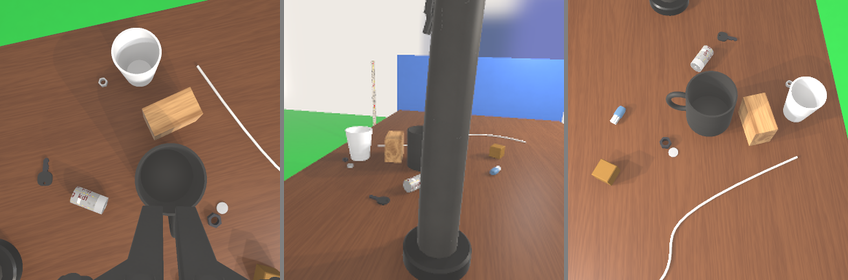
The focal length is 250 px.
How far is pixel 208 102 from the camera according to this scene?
0.398m

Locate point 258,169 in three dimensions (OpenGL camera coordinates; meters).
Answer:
(0.192, -0.047, -0.383)

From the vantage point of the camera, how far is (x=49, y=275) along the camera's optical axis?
38.6 centimetres

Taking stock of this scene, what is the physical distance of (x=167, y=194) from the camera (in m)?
0.383

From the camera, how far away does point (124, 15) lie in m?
1.401

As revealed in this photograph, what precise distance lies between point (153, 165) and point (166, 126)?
82 millimetres

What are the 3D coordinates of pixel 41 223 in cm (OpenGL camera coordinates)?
(-15.0, -12.9, -39.4)

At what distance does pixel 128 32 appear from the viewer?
13.27 inches

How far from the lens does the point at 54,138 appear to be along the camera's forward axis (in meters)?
0.405

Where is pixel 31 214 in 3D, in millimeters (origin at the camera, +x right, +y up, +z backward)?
(-166, -116, -396)

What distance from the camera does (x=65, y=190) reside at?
1.301ft

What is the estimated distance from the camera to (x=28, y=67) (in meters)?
0.418

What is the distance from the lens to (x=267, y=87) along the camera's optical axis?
0.395 metres
